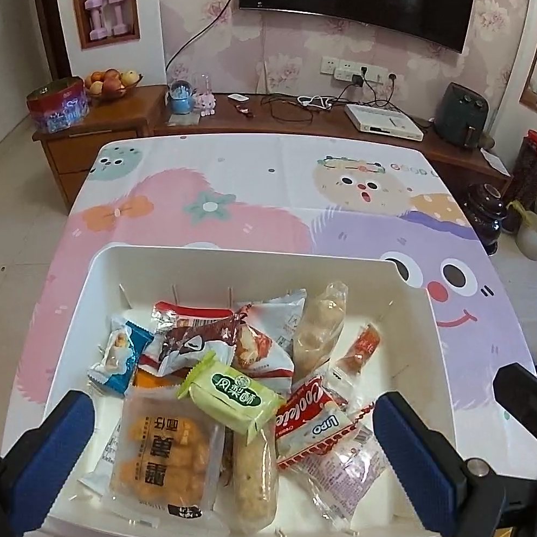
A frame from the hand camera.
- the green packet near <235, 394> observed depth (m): 0.226
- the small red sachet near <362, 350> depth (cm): 31.4
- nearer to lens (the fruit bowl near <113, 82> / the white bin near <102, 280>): white bin
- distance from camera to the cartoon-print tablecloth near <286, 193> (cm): 48.3
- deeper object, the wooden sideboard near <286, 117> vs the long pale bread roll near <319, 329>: wooden sideboard
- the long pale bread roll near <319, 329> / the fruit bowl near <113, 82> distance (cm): 132.4
